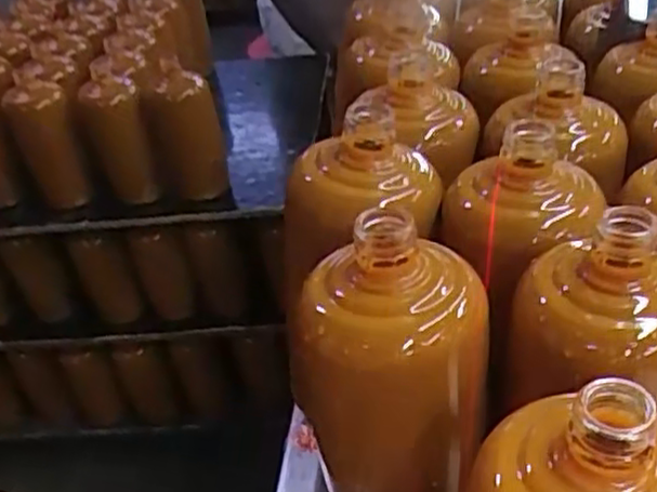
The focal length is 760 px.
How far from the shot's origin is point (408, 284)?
12.05 inches

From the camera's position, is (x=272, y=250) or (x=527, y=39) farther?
(x=272, y=250)

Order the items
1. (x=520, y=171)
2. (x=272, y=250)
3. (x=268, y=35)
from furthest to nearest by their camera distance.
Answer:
(x=268, y=35), (x=272, y=250), (x=520, y=171)

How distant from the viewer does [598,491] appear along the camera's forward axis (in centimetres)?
21.0

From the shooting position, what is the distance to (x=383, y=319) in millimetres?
299

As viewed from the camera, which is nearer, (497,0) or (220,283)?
(497,0)

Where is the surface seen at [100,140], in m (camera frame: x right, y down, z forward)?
(-0.306, -0.138, 1.109)

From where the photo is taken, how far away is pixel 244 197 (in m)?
1.170

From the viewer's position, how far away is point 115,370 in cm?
129.1

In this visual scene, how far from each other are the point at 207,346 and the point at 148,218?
8.63 inches

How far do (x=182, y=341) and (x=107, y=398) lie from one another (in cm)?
20.0

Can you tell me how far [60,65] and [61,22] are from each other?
5.45 inches

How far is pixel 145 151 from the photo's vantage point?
3.620ft

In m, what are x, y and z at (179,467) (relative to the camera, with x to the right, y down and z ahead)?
(-0.267, 0.399, 1.360)

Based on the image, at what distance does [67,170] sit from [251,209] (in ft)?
0.856

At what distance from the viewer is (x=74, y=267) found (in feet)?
3.979

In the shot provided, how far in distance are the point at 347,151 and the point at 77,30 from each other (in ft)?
3.382

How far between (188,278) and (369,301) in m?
0.912

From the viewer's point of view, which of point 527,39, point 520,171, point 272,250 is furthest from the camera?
point 272,250

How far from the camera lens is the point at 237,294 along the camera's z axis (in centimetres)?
118.7

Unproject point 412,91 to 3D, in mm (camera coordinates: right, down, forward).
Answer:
(50, -88, 458)

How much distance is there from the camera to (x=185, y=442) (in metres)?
1.338
